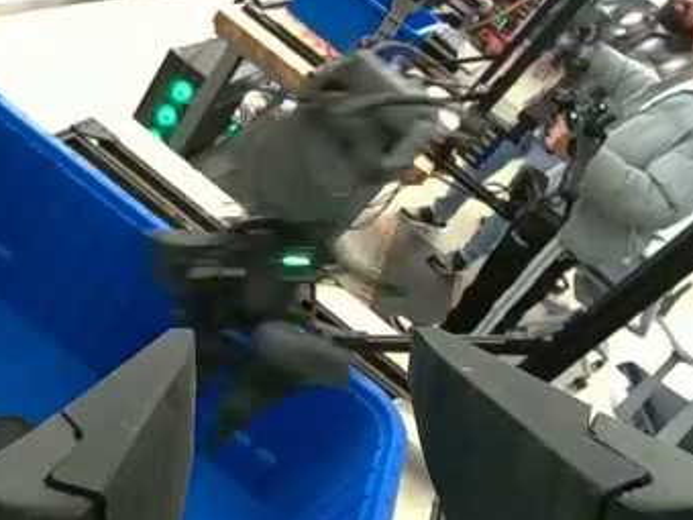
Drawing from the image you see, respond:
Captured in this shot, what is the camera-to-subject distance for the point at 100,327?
0.633 m

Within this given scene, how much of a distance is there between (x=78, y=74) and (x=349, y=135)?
106.63 inches

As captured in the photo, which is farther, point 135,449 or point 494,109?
point 494,109

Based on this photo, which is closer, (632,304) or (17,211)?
(17,211)

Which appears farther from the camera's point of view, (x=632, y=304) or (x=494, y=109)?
(x=494, y=109)

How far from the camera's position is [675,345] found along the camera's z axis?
2.688 metres

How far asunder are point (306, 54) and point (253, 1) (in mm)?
267

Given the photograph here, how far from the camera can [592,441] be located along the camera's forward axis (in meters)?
0.072

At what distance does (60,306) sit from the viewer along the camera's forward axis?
634mm

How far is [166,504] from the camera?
0.264 ft

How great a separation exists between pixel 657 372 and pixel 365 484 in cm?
257.9

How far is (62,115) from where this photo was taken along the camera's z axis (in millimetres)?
2489

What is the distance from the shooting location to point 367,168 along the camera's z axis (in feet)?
1.441

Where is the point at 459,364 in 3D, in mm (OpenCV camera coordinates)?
(15, 14, 93)

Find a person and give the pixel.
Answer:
(677, 119)

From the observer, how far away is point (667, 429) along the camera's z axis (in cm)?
285.5

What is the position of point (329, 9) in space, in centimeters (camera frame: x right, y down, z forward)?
(-5.9, -80.4, 211.1)

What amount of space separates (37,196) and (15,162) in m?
0.038
